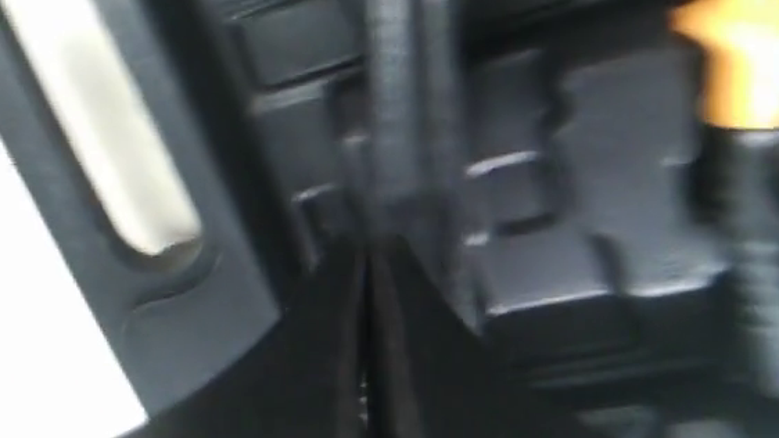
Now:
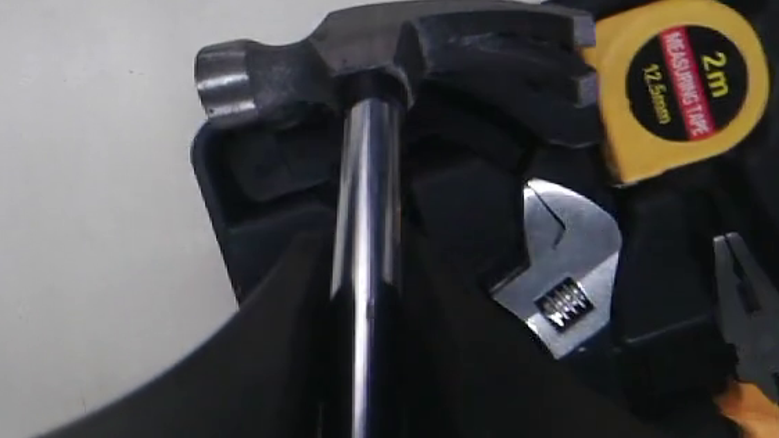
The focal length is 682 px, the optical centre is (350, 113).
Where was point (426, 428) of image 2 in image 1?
on the gripper
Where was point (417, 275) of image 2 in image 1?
on the gripper
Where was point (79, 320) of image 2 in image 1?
out of view
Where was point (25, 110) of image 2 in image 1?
out of view
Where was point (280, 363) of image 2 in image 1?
on the gripper
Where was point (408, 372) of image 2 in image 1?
on the gripper
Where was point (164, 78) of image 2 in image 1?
out of view
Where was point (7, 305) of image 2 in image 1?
out of view
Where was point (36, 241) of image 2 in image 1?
out of view
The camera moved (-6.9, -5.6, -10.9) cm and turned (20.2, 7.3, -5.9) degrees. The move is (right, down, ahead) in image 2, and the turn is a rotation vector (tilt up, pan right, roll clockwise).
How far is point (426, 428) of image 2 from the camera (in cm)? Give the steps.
In image 1: it moves with the camera, so can't triangulate
Depth ≈ 8.8 cm
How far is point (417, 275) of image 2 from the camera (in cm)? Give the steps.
In image 1: it moves with the camera, so can't triangulate
Depth ≈ 10.0 cm
